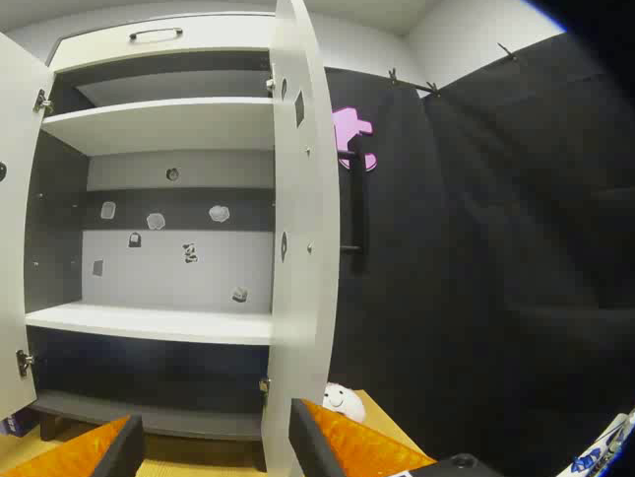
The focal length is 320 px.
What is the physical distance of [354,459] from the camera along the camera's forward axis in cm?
8.6

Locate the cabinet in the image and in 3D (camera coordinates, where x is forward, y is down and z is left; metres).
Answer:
(155, 233), at (0.726, -0.023, 0.410)

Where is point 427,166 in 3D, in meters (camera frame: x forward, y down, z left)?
(1.134, -0.312, -0.438)

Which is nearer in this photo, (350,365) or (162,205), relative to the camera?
(162,205)

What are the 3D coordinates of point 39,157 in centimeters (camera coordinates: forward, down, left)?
(42.5, -21.4, 51.8)

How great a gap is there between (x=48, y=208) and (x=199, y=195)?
0.382 m

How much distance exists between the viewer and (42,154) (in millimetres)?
436

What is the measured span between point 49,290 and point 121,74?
58.7 centimetres

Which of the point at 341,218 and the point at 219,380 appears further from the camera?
the point at 341,218

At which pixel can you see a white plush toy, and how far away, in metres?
(343,399), 0.710 metres

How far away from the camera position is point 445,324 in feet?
3.533

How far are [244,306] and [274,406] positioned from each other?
417 mm

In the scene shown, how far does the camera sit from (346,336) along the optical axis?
3.266ft

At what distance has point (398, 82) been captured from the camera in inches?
46.42

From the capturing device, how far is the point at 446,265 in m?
1.097

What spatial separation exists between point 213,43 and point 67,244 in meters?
0.623

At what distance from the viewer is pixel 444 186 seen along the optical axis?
1.137 m

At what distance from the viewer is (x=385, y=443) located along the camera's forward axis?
0.096 m
